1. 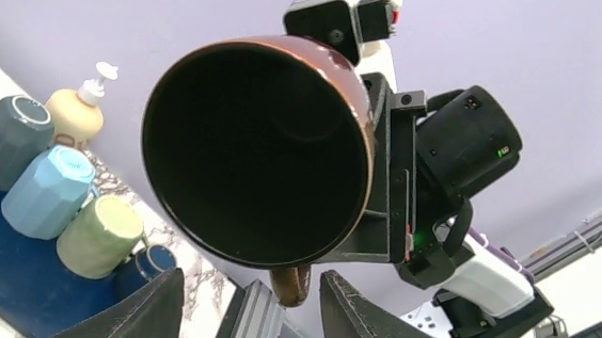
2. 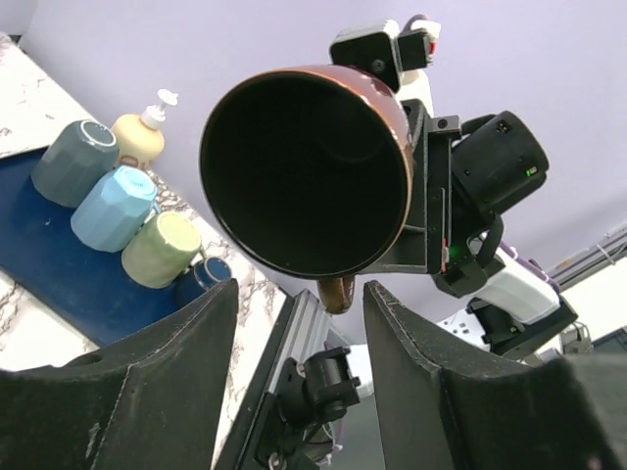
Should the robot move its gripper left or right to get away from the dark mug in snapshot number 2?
right
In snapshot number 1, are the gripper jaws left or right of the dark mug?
right
